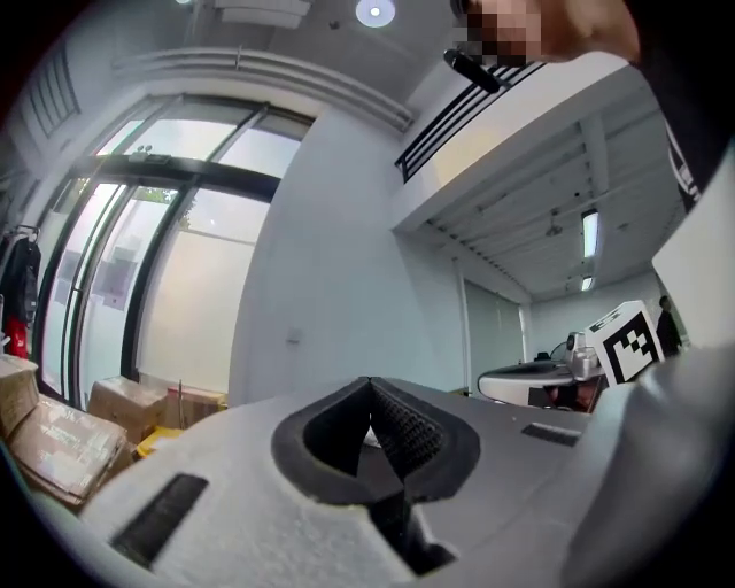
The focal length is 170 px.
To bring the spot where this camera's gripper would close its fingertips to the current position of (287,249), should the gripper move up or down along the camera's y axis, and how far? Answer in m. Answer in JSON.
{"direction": "up", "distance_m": 0.367}

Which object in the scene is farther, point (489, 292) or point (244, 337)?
point (489, 292)

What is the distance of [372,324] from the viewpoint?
1.389m

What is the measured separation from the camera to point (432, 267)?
6.623 ft

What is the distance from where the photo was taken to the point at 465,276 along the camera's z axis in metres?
2.657

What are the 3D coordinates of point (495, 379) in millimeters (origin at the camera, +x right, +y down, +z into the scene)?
(136, 92, 146)

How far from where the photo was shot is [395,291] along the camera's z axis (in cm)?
160.4

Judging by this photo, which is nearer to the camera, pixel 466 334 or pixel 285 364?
pixel 285 364

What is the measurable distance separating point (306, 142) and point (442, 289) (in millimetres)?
2369

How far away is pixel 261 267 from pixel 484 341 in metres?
3.121

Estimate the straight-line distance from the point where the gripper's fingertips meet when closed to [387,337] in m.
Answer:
1.369

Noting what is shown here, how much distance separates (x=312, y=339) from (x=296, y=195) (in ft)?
3.926

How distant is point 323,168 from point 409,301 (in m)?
1.639

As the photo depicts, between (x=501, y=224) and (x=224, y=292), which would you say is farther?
(x=501, y=224)

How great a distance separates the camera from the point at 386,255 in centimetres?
165.9

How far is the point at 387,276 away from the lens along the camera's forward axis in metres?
1.598

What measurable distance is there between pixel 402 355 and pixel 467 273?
6.644 ft

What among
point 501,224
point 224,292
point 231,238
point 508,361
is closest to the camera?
point 224,292

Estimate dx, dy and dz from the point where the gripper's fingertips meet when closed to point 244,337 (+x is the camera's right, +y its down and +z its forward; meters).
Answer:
(-0.749, 0.216, 0.792)

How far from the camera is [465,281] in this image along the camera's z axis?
8.548 ft

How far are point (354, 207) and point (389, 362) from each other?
58.39 inches

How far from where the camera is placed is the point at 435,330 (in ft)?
5.794

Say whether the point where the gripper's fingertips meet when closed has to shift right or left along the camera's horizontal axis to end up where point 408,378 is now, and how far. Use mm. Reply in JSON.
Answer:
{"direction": "right", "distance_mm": 362}

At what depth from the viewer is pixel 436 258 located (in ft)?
6.954

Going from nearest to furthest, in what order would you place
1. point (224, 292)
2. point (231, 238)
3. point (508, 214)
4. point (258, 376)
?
point (258, 376), point (224, 292), point (231, 238), point (508, 214)

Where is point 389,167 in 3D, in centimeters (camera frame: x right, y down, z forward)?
(33.5, -181.3, 215.9)

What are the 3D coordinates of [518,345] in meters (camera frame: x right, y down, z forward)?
(3.805, 1.320, 3.410)
